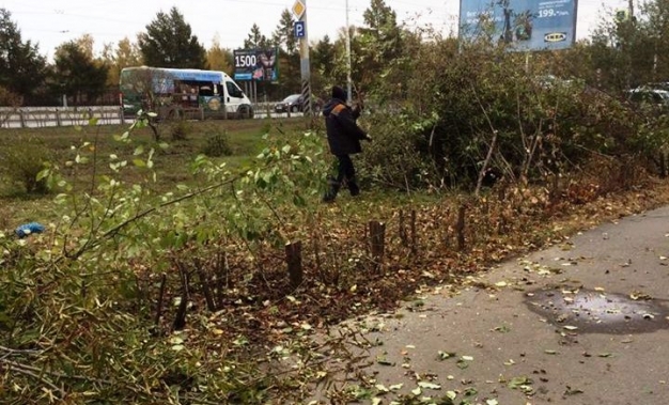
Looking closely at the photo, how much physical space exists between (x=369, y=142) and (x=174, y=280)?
18.2 ft

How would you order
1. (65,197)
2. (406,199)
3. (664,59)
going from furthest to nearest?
1. (664,59)
2. (406,199)
3. (65,197)

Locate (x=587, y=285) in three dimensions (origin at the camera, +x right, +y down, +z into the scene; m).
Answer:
(2.03, 0.67, 5.29)

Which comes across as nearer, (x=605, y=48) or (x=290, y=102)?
(x=605, y=48)

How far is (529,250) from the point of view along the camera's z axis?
6363 millimetres

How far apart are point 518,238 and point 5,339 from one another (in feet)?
16.2

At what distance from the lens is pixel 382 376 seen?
3678 mm

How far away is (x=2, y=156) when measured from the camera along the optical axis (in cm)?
1455

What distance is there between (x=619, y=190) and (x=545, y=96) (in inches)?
71.0

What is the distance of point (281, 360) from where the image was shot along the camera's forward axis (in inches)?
152

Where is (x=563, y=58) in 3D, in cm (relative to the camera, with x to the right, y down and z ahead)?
(431, -271, 1238)

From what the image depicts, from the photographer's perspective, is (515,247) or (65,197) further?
(515,247)

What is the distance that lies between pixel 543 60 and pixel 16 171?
8.88m

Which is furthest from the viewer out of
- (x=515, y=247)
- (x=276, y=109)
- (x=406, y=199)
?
(x=276, y=109)

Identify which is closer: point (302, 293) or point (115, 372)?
point (115, 372)

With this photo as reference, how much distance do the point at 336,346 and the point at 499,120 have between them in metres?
6.77

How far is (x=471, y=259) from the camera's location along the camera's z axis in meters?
5.98

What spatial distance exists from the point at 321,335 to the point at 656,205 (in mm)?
6259

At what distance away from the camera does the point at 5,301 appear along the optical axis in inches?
124

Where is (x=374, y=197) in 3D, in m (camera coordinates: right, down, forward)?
(0.57, -0.08, 9.38)

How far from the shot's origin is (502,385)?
11.7 feet

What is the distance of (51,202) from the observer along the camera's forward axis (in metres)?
10.0

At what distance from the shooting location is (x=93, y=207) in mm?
3949
